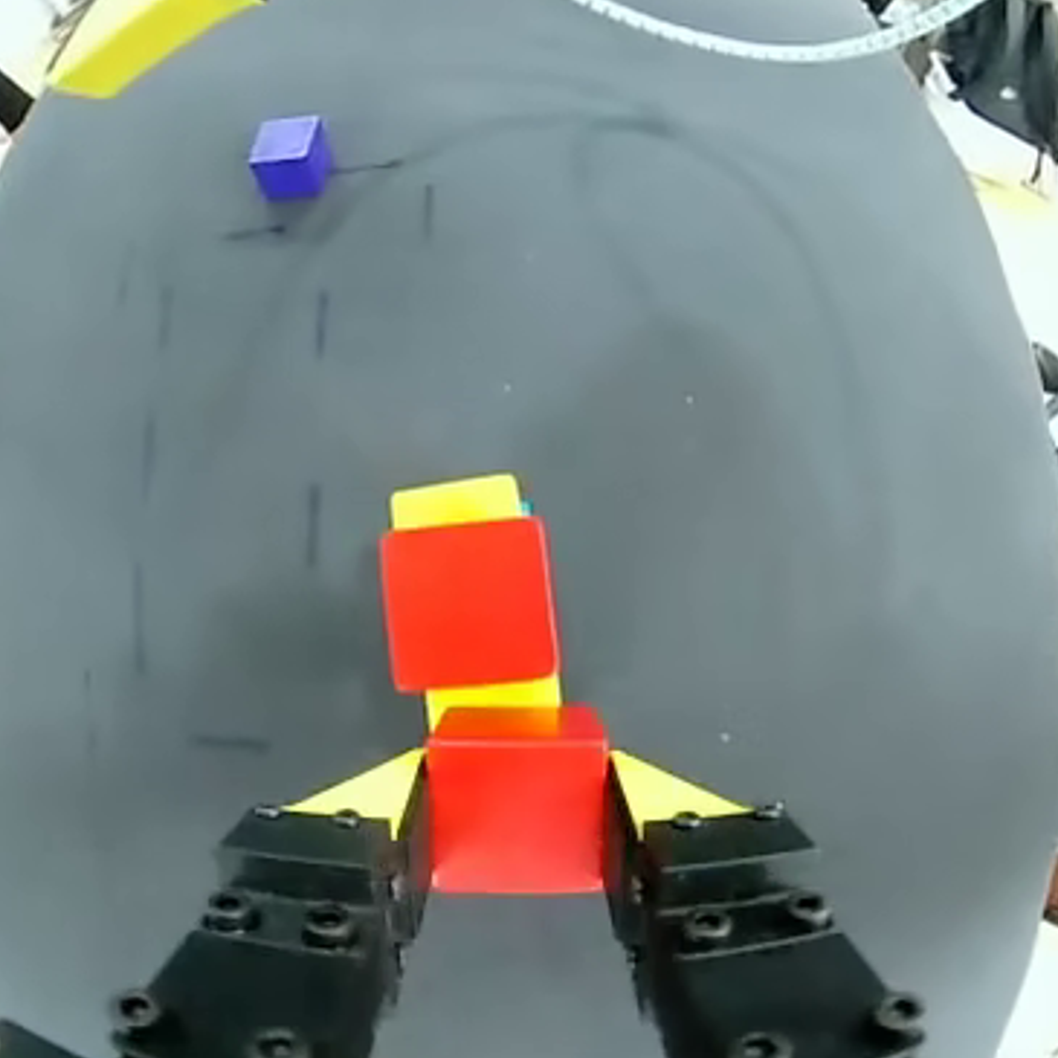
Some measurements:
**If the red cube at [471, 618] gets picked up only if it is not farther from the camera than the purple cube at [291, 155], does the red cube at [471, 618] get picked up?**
yes

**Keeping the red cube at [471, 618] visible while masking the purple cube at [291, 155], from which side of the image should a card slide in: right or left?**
left

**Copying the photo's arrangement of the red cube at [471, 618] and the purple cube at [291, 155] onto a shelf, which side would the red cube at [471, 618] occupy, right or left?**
right

